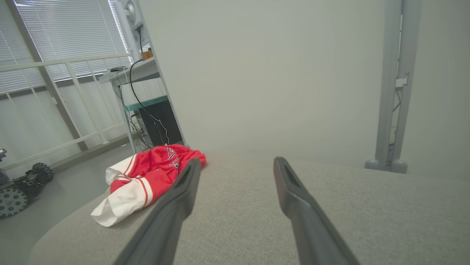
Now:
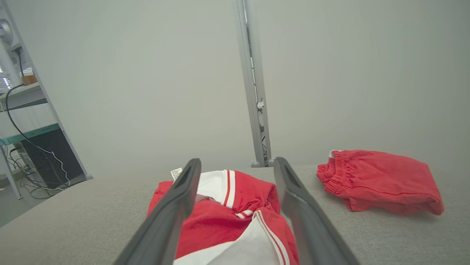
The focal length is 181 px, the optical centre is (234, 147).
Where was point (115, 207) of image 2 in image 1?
[220, 189]
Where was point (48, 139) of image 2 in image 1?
[157, 109]
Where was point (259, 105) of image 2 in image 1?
[399, 83]
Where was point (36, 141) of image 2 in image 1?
[149, 110]
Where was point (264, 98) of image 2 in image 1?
[410, 72]
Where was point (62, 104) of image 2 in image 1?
[171, 78]
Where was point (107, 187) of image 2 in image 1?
[209, 163]
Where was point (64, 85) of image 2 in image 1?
[173, 60]
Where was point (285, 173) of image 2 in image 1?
on the gripper
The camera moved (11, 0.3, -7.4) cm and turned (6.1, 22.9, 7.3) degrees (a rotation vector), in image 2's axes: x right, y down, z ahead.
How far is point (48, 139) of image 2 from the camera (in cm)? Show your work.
Match in image 1: (157, 109)
Lens distortion: too large to triangulate
Depth ≈ 131.3 cm
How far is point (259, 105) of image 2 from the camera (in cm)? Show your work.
Match in image 1: (399, 83)
Lens distortion: too large to triangulate
Depth ≈ 70.1 cm
